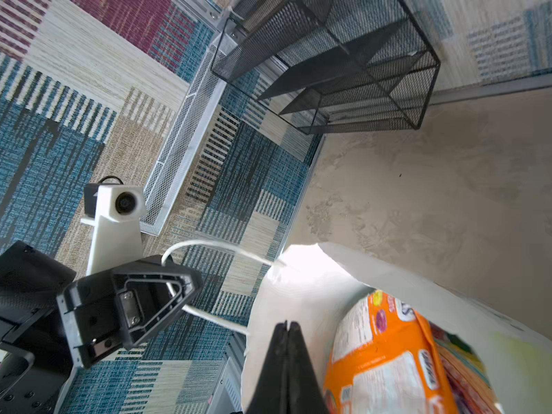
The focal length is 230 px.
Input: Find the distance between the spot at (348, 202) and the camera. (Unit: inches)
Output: 22.5 inches
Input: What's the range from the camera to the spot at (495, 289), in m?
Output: 0.314 meters
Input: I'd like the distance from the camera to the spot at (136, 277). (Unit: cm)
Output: 20.8 centimeters
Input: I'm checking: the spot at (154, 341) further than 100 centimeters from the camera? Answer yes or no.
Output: no
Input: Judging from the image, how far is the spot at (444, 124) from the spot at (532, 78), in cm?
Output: 12.9 centimeters
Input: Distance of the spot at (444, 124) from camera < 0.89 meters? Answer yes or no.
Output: yes
